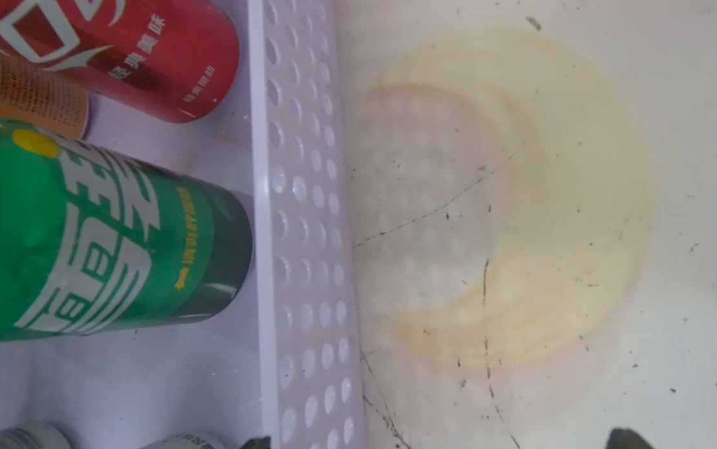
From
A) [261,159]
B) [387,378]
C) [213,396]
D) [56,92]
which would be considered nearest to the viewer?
[261,159]

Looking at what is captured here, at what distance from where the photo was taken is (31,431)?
25.8cm

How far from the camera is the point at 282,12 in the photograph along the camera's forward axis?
0.548ft

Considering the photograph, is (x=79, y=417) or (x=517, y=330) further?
(x=79, y=417)

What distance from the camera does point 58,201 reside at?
0.153 metres

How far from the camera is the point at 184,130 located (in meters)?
0.259

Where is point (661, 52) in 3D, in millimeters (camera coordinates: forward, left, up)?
(168, -134, 71)

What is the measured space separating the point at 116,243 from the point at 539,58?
187mm

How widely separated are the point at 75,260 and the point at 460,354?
14.5cm

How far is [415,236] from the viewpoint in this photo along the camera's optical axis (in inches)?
8.03

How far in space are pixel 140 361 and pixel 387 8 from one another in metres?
0.217

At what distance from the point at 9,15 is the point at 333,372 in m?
0.162

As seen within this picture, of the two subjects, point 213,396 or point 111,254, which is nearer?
point 111,254

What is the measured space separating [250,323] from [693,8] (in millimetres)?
250

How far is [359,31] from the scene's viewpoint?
229 mm

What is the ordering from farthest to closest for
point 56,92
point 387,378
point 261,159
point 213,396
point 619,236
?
point 56,92
point 213,396
point 387,378
point 619,236
point 261,159

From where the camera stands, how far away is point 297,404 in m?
0.145

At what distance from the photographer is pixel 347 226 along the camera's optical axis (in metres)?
0.212

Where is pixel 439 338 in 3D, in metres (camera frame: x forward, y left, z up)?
(0.194, -0.038, -0.048)

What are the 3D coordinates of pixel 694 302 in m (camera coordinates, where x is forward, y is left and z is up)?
(0.154, -0.136, -0.030)

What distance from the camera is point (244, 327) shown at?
233 millimetres

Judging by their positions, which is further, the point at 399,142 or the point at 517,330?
the point at 399,142

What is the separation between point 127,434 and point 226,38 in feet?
0.648
